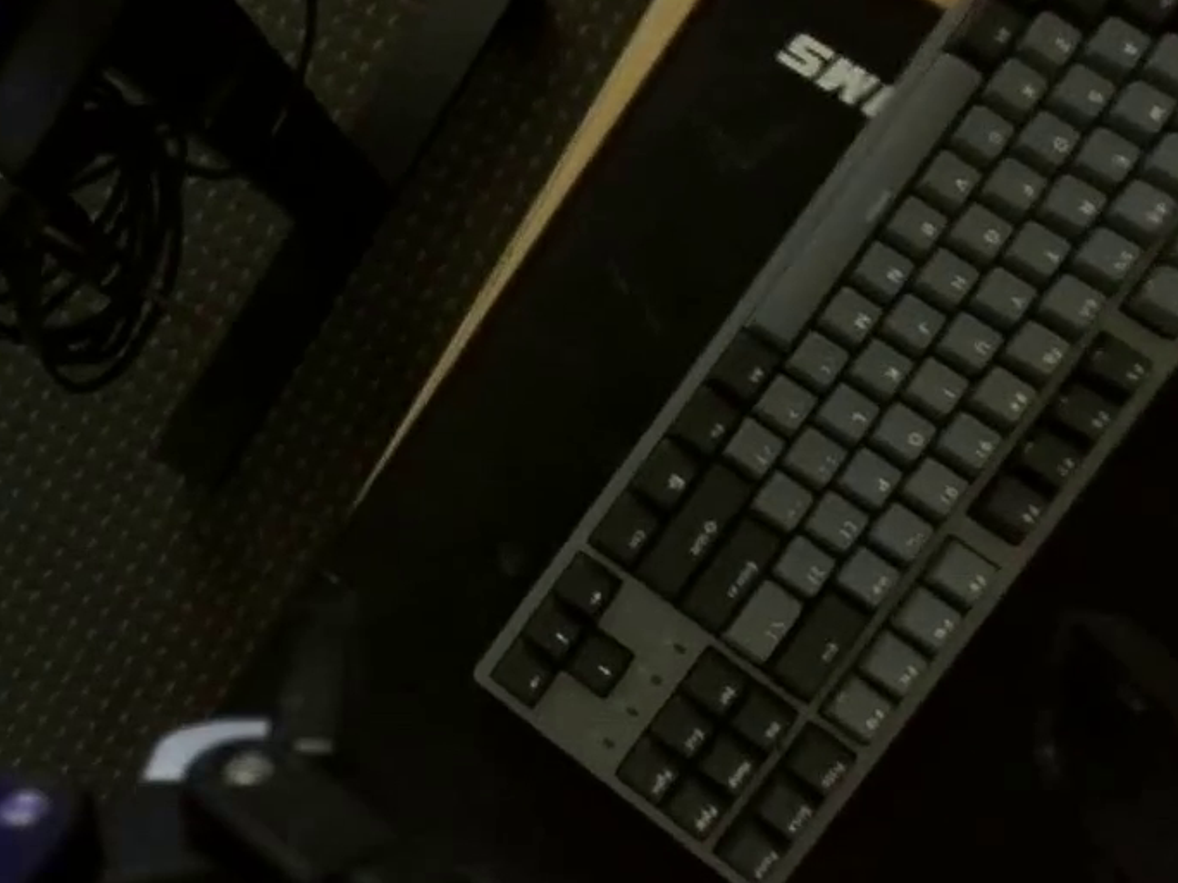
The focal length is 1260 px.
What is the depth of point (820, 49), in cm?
47.0
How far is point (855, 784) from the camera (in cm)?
43.1
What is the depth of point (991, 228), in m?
0.432
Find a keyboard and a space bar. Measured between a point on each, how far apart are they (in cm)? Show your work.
Keyboard: pixel (1135, 93), depth ≈ 42.5 cm
Space bar: pixel (929, 107), depth ≈ 44.0 cm
Difference in the image plane ≈ 6.4 cm
Depth difference = 44.0 − 42.5 = 1.5 cm
Straight-line distance = √(difference in the image plane² + depth difference²) = √(6.4² + 1.5²) = 6.6 cm
